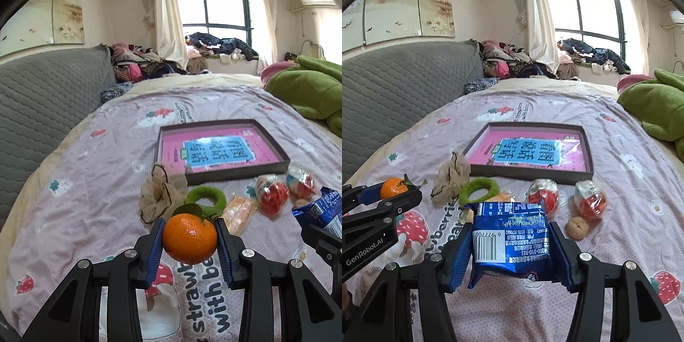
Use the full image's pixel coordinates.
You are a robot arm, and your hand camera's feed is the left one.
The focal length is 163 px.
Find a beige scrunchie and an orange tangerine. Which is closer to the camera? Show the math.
Beige scrunchie: at (159, 195), depth ~ 27.6 cm
Orange tangerine: at (190, 238), depth ~ 9.4 cm
Comparison: 9.4 < 27.6
Answer: orange tangerine
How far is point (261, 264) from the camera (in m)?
0.065
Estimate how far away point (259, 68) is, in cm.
225.0
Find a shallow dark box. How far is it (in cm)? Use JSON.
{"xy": [272, 149], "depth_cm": 38.5}
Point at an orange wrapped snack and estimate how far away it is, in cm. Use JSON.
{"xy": [240, 213], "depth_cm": 23.0}
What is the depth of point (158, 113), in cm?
60.6
